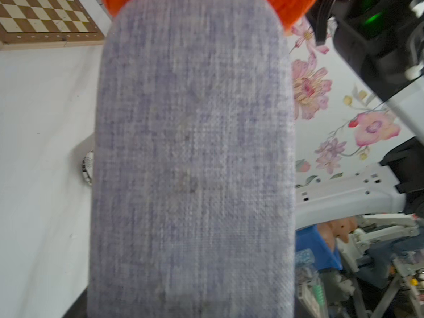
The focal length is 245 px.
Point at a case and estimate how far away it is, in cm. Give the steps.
Position in the image: (193, 164)
Edge pixels: (93, 175), (294, 177)
Apparent size = sqrt((294 - 93)^2 + (177 - 175)^2) = 201 px
Real size: about 5.8 cm
Distance from the camera = focal length * real size / apparent size = 245 * 5.8 / 201 = 7.1 cm
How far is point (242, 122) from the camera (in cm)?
6.8
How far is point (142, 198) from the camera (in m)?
0.068
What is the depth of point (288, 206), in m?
0.071
